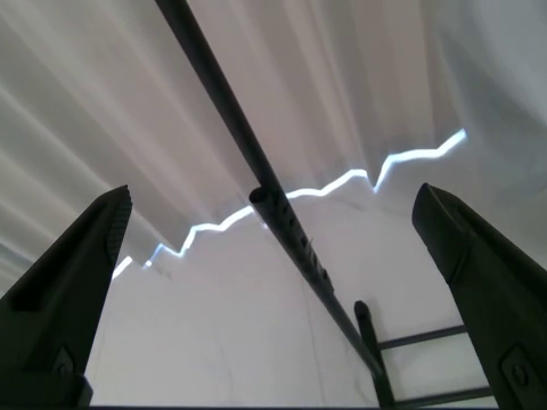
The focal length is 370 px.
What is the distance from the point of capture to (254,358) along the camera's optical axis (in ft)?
3.560

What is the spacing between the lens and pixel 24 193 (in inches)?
45.40

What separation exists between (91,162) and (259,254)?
63.3cm

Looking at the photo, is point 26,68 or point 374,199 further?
point 374,199

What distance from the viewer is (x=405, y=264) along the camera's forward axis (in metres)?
1.088

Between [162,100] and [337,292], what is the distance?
74.3 cm

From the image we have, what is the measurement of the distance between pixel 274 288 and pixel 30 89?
912mm

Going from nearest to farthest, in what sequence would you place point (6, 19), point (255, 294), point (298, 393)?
1. point (6, 19)
2. point (298, 393)
3. point (255, 294)

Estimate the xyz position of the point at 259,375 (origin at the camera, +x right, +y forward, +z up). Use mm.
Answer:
(-42, 1051, -489)

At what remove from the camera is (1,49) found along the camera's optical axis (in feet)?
2.777

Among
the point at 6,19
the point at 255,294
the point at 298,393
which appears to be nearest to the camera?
the point at 6,19

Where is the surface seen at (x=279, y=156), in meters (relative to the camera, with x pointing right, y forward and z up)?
(0.018, 1.215, 0.156)

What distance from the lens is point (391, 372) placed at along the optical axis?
3.061ft

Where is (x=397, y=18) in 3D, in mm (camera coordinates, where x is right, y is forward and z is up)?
(308, 953, 467)

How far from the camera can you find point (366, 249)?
1.159m

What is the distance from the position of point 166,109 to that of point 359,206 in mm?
691

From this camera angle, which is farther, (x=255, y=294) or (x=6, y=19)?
(x=255, y=294)

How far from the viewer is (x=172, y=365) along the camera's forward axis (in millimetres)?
1165

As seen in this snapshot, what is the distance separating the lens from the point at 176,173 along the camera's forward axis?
1.211 metres

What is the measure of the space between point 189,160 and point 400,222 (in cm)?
68.8

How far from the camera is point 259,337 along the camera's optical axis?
1.120 meters

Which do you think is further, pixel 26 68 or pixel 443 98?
pixel 443 98

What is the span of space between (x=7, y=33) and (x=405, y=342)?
123.7 cm
